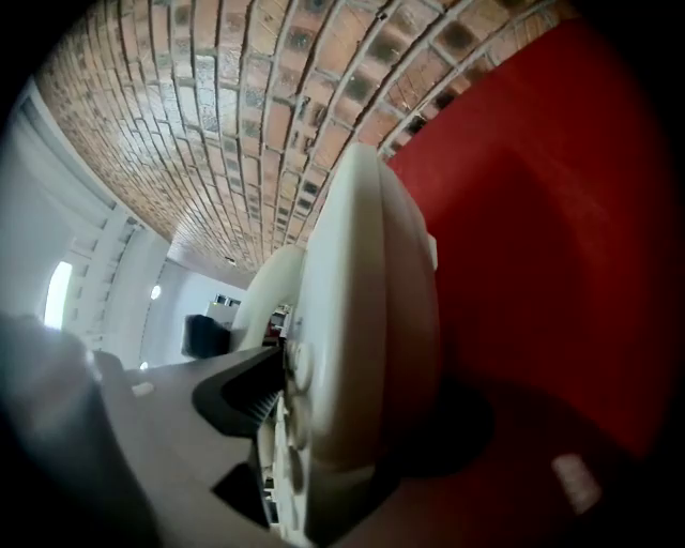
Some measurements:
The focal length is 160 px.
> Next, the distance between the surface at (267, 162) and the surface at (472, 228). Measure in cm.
52.4 cm
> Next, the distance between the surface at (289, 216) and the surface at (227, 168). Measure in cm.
31.9 cm
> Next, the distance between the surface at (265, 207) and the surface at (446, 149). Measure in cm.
67.7 cm
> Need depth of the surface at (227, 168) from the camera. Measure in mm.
428 mm
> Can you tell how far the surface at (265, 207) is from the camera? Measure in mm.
637 mm
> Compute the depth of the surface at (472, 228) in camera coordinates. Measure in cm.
13.7 cm
